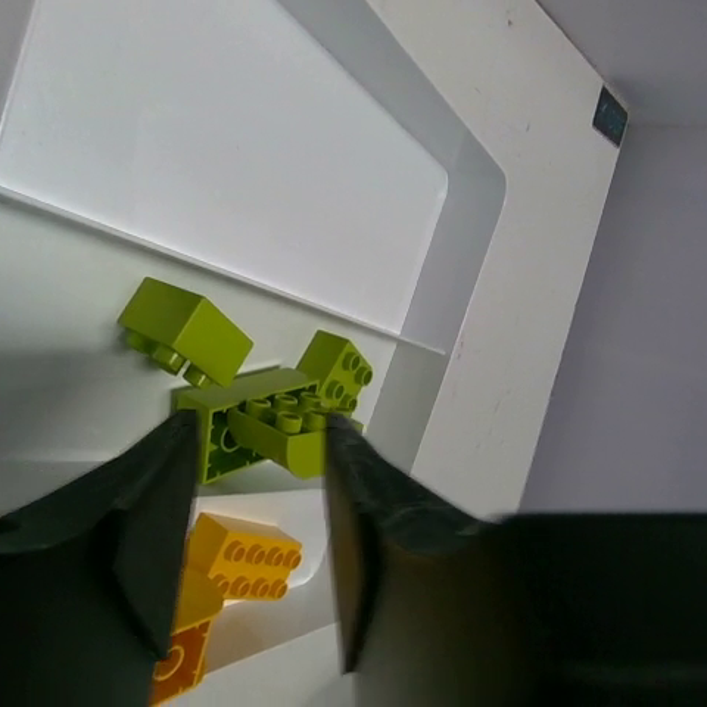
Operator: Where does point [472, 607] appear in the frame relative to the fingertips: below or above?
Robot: Below
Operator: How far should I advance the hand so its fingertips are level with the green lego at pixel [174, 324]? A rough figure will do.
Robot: 4 cm
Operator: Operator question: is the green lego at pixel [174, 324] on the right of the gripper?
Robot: Nope
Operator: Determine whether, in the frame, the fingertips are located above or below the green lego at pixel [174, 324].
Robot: Below
